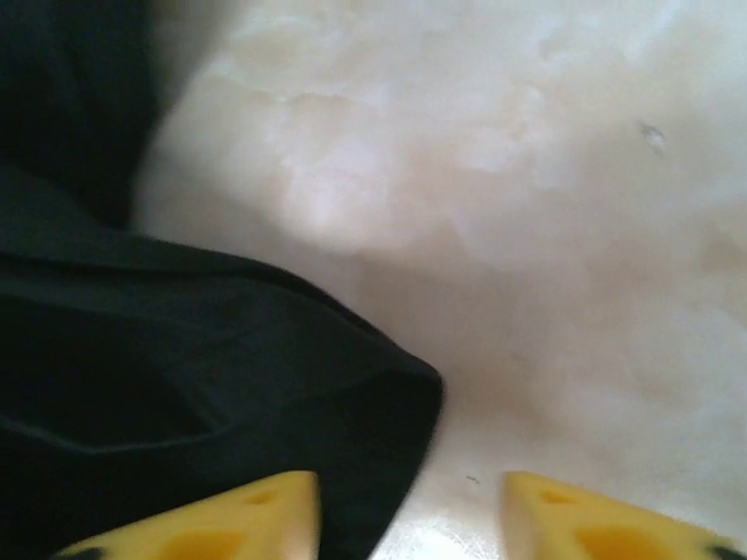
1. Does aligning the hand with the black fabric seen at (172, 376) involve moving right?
no
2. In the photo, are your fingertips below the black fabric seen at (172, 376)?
yes
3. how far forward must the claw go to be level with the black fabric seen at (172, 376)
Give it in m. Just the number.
0.037
